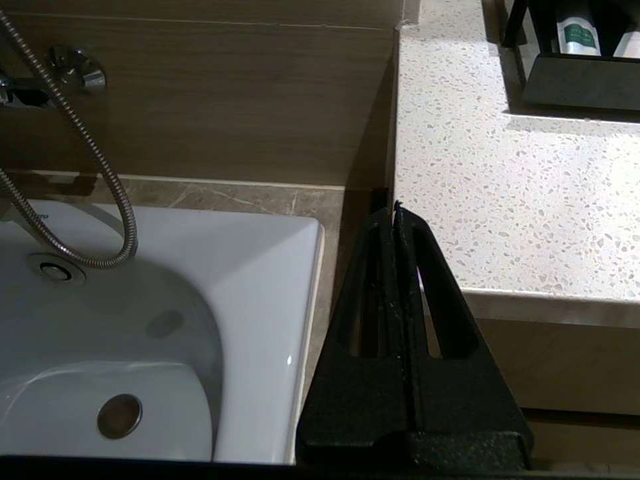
quick check: the shower hose at pixel (93, 147) or the surface at (483, 147) closer to cam?
(A) the surface at (483, 147)
(B) the shower hose at pixel (93, 147)
Answer: (A) the surface at (483, 147)
Assess if the surface at (346, 88) is at a larger distance from the camera than the bathtub at pixel (97, 321).
(A) No
(B) Yes
Answer: (A) No
Depth estimate for the surface at (531, 355), please.
(A) 39 millimeters
(B) 306 millimeters
(C) 154 millimeters
(D) 78 millimeters
Answer: (B) 306 millimeters
